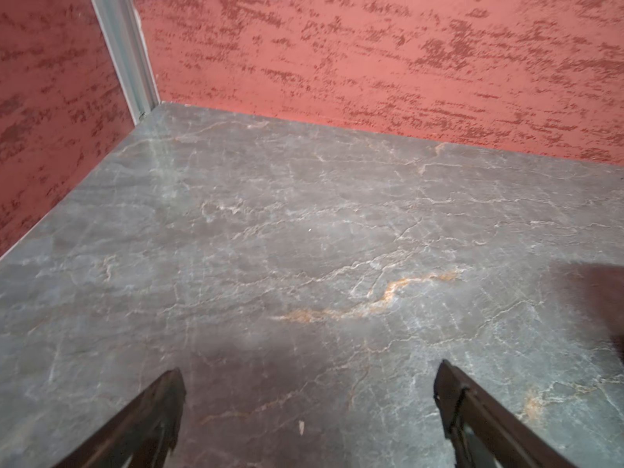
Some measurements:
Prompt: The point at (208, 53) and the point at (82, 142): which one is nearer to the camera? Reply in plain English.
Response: The point at (82, 142) is closer.

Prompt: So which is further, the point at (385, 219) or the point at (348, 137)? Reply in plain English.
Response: It's the point at (348, 137).

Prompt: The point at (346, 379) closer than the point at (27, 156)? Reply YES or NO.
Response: YES

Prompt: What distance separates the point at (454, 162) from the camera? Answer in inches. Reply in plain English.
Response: Somewhere near 14.8 inches.

